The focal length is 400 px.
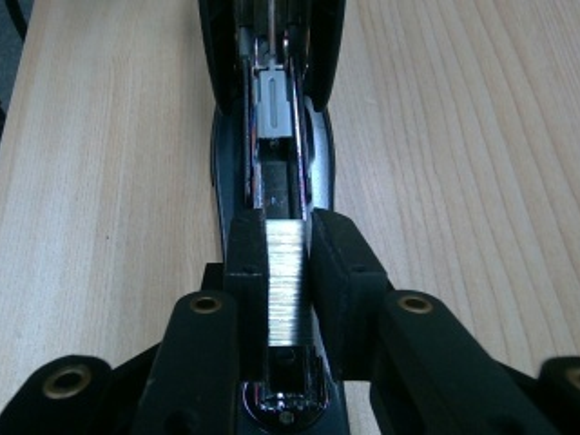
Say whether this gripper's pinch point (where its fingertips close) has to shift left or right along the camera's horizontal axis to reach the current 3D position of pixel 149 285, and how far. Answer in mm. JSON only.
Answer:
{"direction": "left", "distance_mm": 56}

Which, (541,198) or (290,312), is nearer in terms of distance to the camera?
(290,312)

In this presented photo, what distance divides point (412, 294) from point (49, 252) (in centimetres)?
15.1

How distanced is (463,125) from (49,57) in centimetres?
21.4

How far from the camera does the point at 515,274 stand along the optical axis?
0.547 feet

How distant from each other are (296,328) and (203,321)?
0.037 metres

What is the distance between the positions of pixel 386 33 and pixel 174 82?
0.115 metres

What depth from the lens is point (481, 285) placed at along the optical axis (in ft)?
0.539

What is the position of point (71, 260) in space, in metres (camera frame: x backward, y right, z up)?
(-0.159, -0.093, -0.018)

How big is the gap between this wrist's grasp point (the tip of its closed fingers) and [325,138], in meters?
0.068

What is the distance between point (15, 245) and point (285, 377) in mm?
134

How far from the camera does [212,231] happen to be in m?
0.167

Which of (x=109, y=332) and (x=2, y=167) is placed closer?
(x=109, y=332)

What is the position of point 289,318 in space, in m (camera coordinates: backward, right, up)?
(-0.096, 0.000, -0.024)

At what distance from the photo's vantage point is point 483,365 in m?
0.058

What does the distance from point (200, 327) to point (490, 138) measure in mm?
175

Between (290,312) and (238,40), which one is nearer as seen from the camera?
(290,312)

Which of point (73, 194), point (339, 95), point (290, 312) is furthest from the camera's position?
point (339, 95)

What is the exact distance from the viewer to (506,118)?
0.641 feet

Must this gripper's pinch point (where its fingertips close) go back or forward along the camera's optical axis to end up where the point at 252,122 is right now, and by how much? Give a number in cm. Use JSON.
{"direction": "forward", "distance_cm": 2.7}

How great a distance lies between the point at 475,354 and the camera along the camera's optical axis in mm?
60

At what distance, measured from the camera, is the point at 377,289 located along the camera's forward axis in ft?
0.247

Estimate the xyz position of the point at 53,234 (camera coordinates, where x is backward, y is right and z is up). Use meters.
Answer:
(-0.163, -0.103, -0.008)

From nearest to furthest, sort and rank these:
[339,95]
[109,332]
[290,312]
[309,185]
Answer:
1. [290,312]
2. [309,185]
3. [109,332]
4. [339,95]

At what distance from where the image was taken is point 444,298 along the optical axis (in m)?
0.162

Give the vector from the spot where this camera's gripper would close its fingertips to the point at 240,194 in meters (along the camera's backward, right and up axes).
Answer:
(-0.041, -0.018, 0.015)

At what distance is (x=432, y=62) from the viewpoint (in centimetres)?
20.7
